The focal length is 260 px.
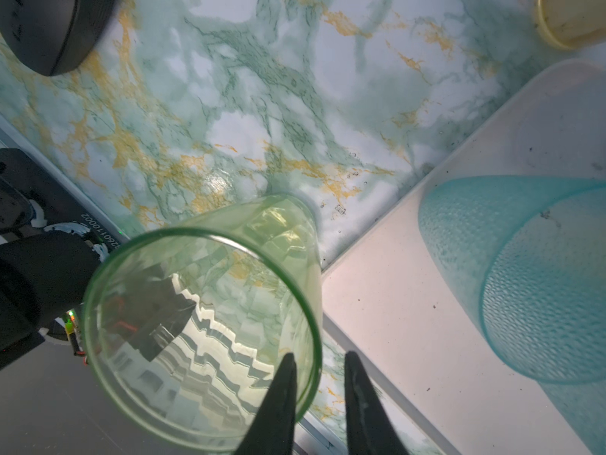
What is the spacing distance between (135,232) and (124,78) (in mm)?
120

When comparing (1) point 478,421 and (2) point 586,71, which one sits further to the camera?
(1) point 478,421

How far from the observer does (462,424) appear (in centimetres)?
24.9

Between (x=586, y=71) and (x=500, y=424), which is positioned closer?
(x=586, y=71)

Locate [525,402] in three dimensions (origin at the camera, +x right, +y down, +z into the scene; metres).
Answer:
(0.213, 0.157, 0.234)

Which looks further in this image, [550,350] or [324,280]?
[324,280]

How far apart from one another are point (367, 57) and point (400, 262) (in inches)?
6.04

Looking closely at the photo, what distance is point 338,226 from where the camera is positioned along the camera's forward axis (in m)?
0.216

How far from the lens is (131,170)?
0.746 ft

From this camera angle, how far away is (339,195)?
209 mm

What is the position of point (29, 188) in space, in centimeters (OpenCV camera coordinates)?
(-23.2, -3.1, 23.3)

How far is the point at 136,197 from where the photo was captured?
0.234 metres

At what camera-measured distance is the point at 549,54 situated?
0.539ft

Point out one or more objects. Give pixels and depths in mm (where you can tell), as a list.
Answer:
- green glass (202, 315)
- tray (427, 315): 224 mm

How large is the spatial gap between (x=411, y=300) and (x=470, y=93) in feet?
0.529

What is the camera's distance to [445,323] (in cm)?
22.4

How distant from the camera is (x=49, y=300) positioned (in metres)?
0.195

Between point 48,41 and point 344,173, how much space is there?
0.742 feet
